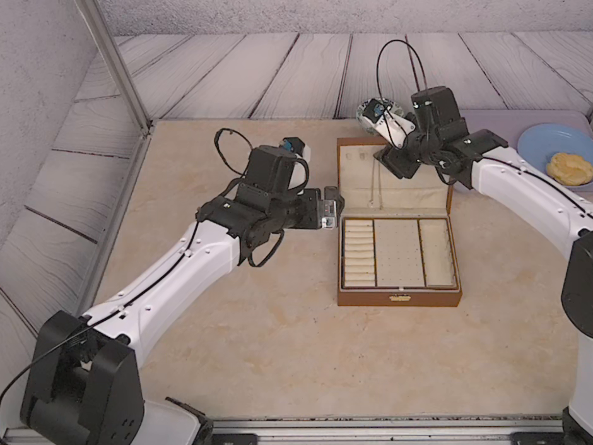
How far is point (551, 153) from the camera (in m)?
1.11
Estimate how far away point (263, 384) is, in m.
0.83
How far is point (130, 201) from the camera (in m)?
1.08
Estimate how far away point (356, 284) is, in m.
0.88
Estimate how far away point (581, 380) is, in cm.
62.1
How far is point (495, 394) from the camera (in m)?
0.81
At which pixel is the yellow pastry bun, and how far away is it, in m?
(567, 168), 1.083 m
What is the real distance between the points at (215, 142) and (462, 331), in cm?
56.9
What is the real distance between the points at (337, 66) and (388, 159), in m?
0.41
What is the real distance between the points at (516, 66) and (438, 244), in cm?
49.2
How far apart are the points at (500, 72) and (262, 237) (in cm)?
78.8
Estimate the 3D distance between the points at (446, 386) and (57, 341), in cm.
63.8
